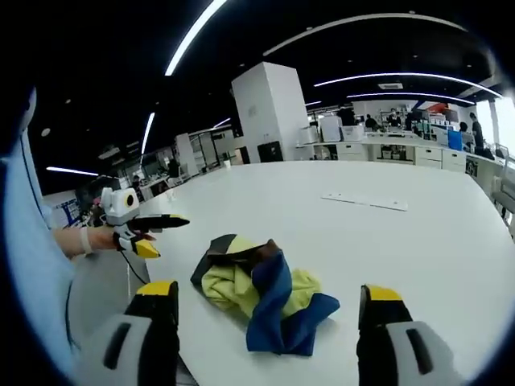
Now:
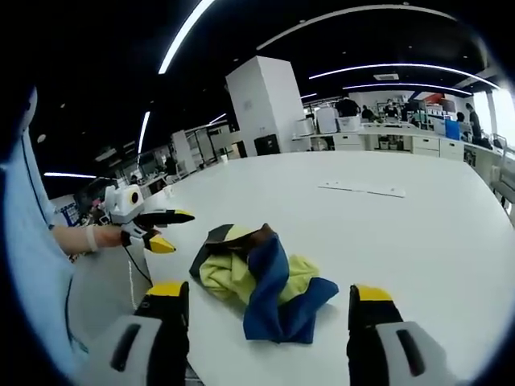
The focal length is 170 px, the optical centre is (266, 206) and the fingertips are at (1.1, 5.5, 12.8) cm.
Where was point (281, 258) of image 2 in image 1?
[285, 273]
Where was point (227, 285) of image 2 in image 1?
[229, 297]
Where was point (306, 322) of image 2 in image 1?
[307, 336]
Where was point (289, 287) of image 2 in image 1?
[291, 302]
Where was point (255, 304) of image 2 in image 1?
[258, 317]
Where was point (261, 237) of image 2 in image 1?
[266, 253]
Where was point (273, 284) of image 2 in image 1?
[277, 299]
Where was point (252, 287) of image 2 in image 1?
[255, 301]
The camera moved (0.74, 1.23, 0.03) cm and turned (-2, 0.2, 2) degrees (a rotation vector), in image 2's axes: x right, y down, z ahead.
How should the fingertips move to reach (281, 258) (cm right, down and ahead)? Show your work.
In image 1: (285, 273)
Lens distortion: small
Corrected for the turn = (285, 273) rotated by (2, -0.2, -2) degrees = (286, 266)
Shift in y = 266 - 258 = 8 px, too small to triangulate
Depth by eye: about 18.9 cm
Right of the camera: about 1.8 cm
Down from the camera: about 5.9 cm
Offset = (right, down, depth) - fingertips = (1.8, 5.9, 18.9) - (1.1, 5.5, 12.8) = (0.7, 0.4, 6.1) cm
Is that point where the fingertips would close? no
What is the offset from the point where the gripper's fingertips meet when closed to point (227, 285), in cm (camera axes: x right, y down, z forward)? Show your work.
In image 1: (229, 297)
Lens distortion: too large to triangulate
Depth by eye: about 23.1 cm
Right of the camera: about -5.9 cm
Down from the camera: about 11.9 cm
Offset = (right, down, depth) - fingertips = (-5.9, 11.9, 23.1) - (1.1, 5.5, 12.8) = (-7.0, 6.4, 10.3) cm
Is that point where the fingertips would close? no
